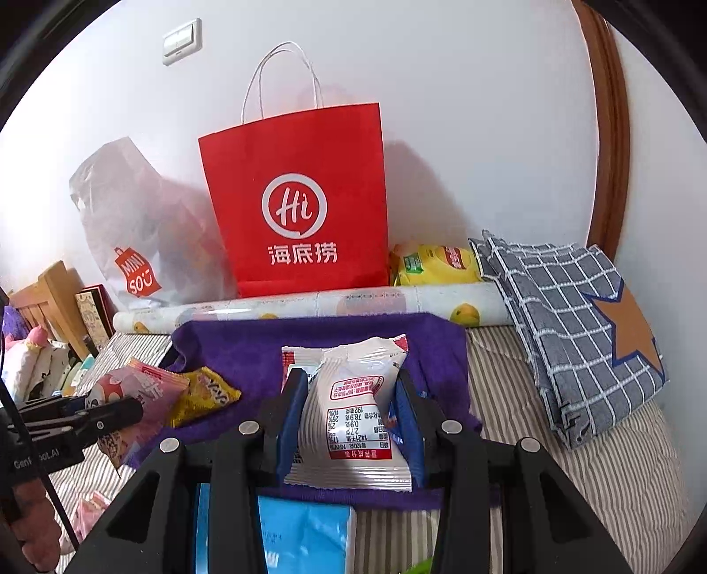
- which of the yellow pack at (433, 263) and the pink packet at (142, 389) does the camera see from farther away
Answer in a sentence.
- Of the yellow pack at (433, 263) and the pink packet at (142, 389), the more distant from the viewpoint is the yellow pack.
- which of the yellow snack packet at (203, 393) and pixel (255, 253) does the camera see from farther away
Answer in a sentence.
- Of the yellow snack packet at (203, 393) and pixel (255, 253), the more distant from the viewpoint is pixel (255, 253).
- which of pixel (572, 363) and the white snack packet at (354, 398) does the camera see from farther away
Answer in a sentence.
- Of pixel (572, 363) and the white snack packet at (354, 398), the more distant from the viewpoint is pixel (572, 363).
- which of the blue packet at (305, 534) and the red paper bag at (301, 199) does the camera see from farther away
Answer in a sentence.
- Of the blue packet at (305, 534) and the red paper bag at (301, 199), the more distant from the viewpoint is the red paper bag.
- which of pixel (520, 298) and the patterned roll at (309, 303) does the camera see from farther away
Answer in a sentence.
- Of pixel (520, 298) and the patterned roll at (309, 303), the more distant from the viewpoint is the patterned roll at (309, 303).
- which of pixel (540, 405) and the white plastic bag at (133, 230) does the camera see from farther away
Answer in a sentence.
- Of pixel (540, 405) and the white plastic bag at (133, 230), the more distant from the viewpoint is the white plastic bag at (133, 230).
